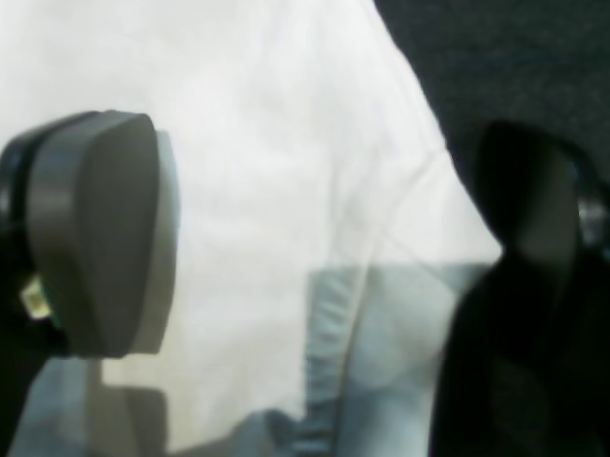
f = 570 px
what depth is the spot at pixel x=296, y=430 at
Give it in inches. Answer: 4.8 inches
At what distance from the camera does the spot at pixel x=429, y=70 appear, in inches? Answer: 4.8 inches
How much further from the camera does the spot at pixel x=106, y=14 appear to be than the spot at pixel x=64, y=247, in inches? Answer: 1.9 inches
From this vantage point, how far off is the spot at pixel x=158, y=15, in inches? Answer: 4.8 inches
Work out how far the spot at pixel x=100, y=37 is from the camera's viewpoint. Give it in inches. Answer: 4.9 inches
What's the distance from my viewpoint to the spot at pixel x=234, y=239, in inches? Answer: 4.9 inches
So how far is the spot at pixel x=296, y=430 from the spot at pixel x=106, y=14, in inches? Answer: 3.9 inches
